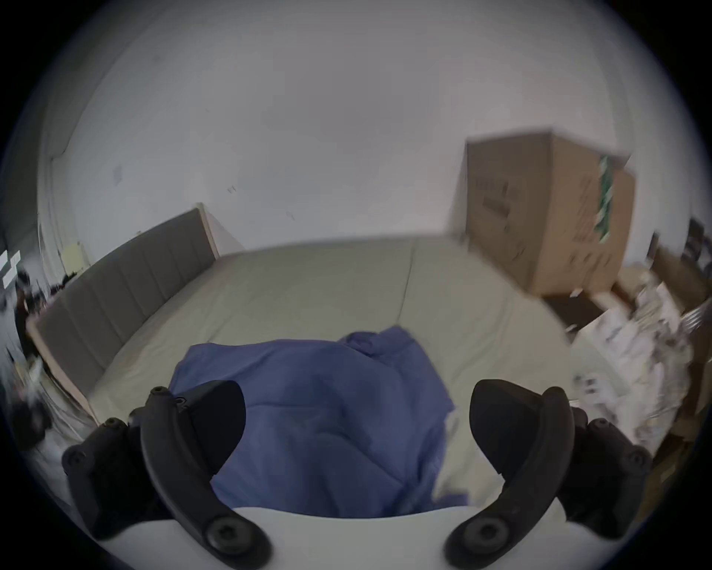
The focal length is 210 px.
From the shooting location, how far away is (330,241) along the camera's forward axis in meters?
1.029

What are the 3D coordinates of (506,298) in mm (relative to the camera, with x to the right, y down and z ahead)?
(416, 38, 488)

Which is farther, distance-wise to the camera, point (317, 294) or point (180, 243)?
point (180, 243)

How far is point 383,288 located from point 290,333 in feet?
0.947

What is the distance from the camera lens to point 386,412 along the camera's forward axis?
0.951ft

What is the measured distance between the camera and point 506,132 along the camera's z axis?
675 millimetres

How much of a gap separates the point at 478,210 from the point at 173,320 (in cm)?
133.2

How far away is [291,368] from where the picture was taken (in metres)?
0.383

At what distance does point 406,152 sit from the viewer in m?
0.824

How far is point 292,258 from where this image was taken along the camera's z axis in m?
0.909

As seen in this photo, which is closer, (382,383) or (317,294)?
(382,383)

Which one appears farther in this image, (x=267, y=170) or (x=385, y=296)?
(x=267, y=170)

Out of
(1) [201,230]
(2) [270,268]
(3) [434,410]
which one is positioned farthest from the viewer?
(1) [201,230]

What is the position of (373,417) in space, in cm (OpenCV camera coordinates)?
(2.8, 20.6, 28.8)

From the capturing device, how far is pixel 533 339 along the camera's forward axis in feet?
1.162

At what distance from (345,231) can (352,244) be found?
0.146 m

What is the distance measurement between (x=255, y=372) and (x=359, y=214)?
848 millimetres

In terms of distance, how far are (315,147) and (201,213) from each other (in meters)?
0.805

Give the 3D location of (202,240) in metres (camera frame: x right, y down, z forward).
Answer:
(-0.928, -0.271, 1.040)

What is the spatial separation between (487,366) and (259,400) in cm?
43.3

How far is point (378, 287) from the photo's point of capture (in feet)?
2.014

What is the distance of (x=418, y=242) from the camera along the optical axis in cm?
89.8

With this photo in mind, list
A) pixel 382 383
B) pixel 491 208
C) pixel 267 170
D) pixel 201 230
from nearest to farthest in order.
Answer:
pixel 382 383
pixel 491 208
pixel 267 170
pixel 201 230
